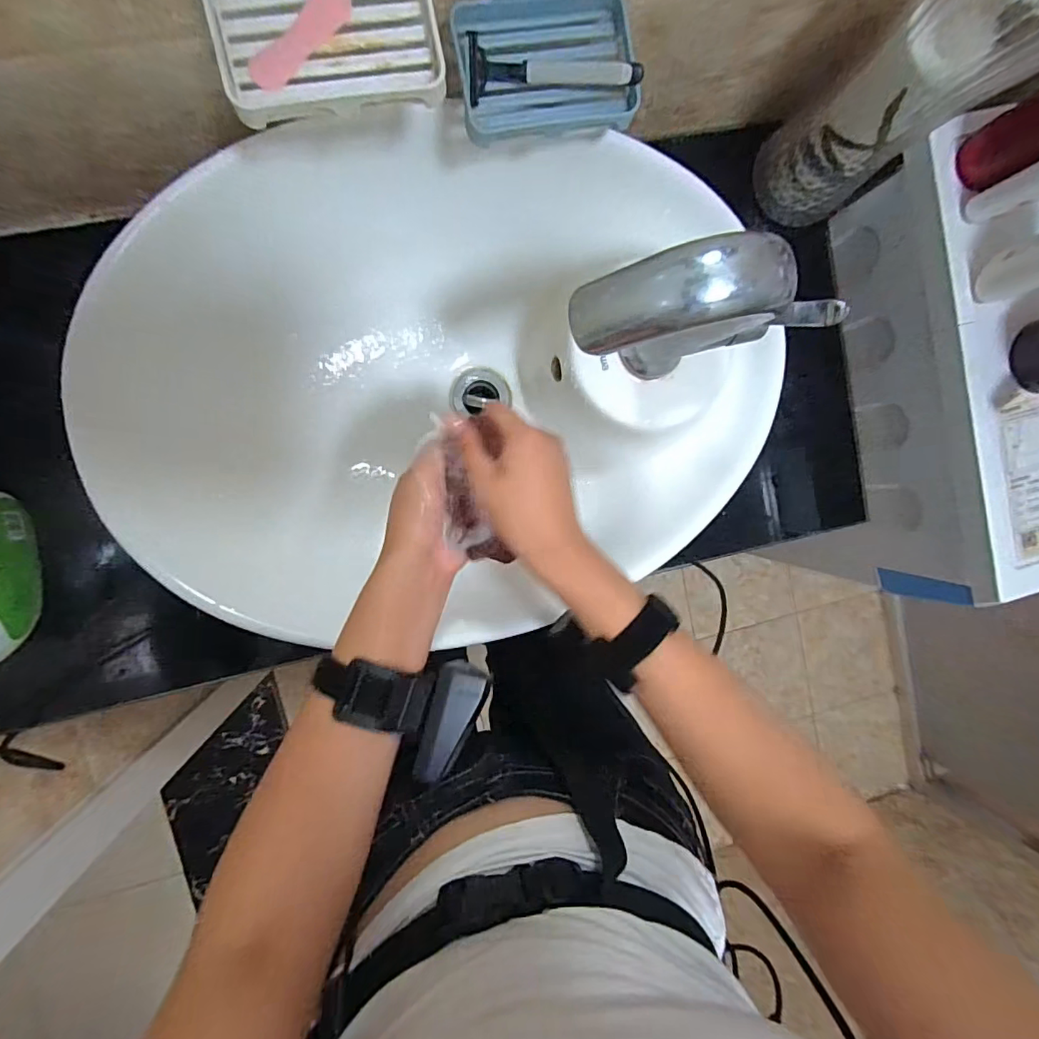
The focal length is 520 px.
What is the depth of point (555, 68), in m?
0.358
